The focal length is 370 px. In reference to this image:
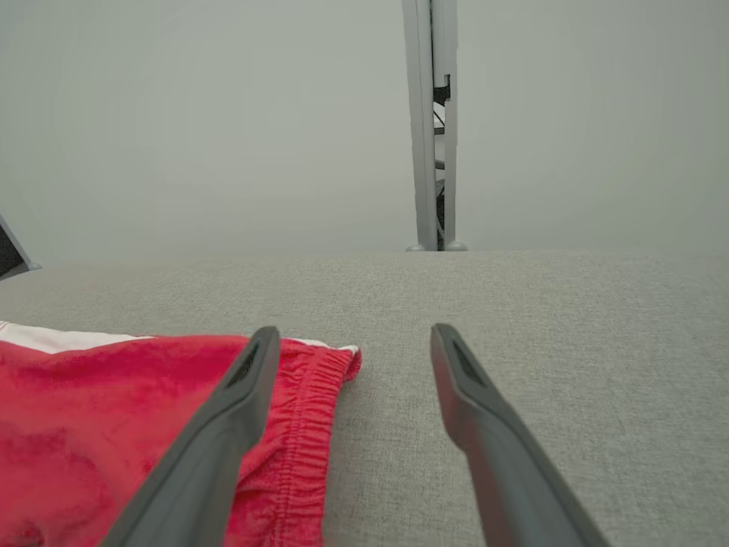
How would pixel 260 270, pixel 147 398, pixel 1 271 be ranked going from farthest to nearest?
pixel 1 271, pixel 260 270, pixel 147 398

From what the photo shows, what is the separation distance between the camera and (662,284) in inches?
11.57

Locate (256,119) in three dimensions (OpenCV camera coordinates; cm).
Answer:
(-17.9, -25.3, 63.2)

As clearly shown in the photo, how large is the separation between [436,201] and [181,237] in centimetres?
51.2

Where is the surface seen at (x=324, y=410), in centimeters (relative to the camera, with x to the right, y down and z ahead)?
(-2.0, 6.8, 18.1)

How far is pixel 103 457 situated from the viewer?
178mm

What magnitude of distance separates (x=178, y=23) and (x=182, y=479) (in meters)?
0.71

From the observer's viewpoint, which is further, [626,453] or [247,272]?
[247,272]

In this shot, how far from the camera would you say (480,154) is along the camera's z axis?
1.977 feet

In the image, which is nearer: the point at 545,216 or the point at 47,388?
the point at 47,388

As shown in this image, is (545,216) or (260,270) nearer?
(260,270)

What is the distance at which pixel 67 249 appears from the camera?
2.766 feet

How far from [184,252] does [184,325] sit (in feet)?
1.73

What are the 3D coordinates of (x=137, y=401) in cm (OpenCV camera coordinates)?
(-14.0, 7.8, 21.8)

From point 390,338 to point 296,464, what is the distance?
11.7 centimetres

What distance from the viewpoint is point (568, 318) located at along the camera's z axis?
26.3cm

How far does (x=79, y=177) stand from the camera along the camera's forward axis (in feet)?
2.43

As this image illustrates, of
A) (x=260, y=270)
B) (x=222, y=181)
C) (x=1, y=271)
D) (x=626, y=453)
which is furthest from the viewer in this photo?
(x=1, y=271)

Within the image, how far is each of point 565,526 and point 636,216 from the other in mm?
665

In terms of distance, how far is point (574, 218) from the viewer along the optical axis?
0.61 m

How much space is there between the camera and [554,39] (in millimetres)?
515

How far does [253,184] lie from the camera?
2.242ft

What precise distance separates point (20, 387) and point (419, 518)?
0.29m
